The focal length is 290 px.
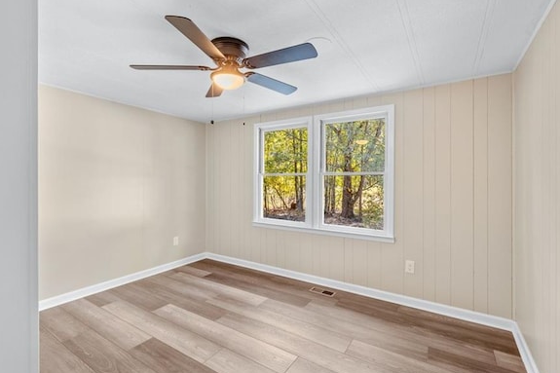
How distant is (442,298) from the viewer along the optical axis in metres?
2.88

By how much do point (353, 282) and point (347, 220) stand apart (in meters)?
0.74

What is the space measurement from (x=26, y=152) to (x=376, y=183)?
10.7 ft

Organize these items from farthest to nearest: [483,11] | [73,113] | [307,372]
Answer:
[73,113] > [307,372] > [483,11]

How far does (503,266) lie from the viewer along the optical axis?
263cm

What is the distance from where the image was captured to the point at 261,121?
4.12m

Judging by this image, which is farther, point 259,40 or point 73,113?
point 73,113

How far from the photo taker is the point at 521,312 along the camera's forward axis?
2.34 meters

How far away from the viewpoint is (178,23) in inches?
54.8

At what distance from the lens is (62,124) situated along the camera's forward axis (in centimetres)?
298

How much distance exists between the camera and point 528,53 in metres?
2.11

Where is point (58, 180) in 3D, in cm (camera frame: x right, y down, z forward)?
(-232, -6, 295)

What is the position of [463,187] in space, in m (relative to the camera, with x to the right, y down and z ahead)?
(1.77, 0.01, 2.78)

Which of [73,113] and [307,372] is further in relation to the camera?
[73,113]

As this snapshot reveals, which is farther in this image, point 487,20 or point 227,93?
point 227,93

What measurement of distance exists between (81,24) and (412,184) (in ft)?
10.2

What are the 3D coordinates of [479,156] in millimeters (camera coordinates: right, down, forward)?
(1870, -282, 2708)

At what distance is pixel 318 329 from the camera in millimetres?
2556

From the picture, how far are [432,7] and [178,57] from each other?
69.9 inches

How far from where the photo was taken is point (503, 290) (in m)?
2.62

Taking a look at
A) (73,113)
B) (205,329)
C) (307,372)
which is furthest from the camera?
(73,113)

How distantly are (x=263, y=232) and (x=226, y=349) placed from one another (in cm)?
198

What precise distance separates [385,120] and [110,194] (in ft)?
11.0
